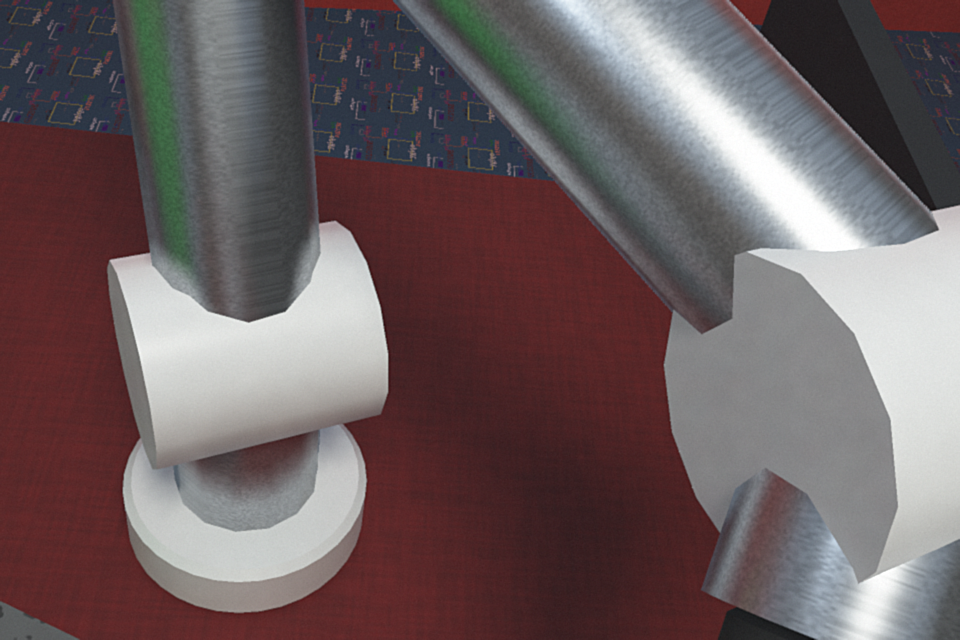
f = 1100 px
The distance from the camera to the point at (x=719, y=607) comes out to 56 centimeters.
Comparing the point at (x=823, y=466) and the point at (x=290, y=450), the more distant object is the point at (x=290, y=450).
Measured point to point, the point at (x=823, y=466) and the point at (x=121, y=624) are 37 centimeters apart.
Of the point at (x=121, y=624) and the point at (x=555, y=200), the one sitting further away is the point at (x=555, y=200).
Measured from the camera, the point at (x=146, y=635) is 50 centimeters away.
